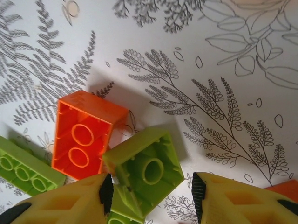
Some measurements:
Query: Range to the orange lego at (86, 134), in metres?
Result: 0.099 metres
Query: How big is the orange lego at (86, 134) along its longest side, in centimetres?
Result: 5.1 centimetres
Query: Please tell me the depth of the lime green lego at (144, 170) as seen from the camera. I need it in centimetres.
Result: 8.7 centimetres
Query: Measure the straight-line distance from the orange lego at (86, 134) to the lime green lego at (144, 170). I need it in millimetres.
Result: 38 millimetres
